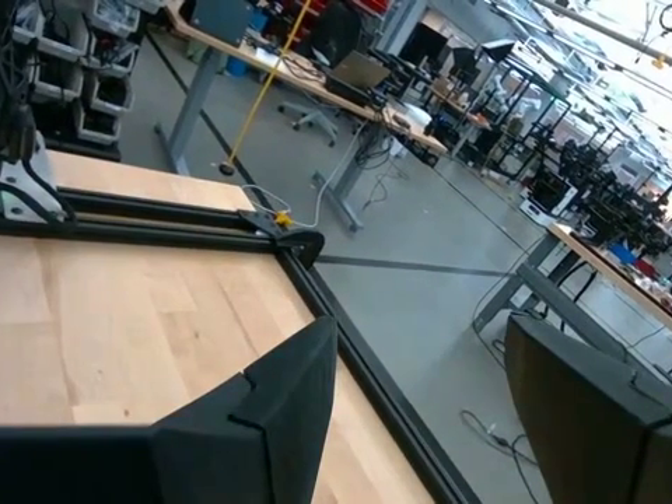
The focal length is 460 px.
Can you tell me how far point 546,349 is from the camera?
0.265 ft

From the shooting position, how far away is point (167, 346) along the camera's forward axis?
467 mm

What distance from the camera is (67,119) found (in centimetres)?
199.5

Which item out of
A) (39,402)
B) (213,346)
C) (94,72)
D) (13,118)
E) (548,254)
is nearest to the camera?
(39,402)

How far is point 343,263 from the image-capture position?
273.5 cm

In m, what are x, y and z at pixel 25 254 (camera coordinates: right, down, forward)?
(-0.307, 0.002, 0.474)

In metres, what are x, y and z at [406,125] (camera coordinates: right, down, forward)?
(0.453, -0.802, 2.844)

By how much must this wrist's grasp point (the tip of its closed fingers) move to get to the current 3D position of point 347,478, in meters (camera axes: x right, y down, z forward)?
(-0.008, 0.205, 0.337)

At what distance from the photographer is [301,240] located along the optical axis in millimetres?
714

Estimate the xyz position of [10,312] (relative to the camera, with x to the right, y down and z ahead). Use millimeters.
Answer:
(-281, 53, 414)

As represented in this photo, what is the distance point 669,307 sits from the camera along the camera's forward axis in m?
2.346

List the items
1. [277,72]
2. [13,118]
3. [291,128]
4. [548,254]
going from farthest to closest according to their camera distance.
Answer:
1. [291,128]
2. [548,254]
3. [277,72]
4. [13,118]

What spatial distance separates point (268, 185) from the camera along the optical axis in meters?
3.063

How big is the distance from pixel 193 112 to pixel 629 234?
275.9 centimetres

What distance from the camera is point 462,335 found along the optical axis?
277.4 centimetres

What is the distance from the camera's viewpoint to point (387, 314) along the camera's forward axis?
252.7 centimetres

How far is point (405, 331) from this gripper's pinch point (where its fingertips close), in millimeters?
2442

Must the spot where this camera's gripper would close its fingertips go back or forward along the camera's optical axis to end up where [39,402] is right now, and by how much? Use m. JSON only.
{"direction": "forward", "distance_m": 0.257}

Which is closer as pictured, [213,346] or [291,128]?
[213,346]

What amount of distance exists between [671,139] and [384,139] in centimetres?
286.4

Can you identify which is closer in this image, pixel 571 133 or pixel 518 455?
pixel 518 455

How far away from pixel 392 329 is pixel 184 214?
1.940 metres

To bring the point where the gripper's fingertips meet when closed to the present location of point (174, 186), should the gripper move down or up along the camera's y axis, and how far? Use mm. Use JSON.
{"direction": "up", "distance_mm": 118}

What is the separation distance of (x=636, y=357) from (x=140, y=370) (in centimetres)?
277.0

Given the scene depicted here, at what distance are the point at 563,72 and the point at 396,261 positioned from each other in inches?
118.98

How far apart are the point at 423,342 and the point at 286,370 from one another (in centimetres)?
251.5

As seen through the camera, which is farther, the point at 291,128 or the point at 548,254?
the point at 291,128
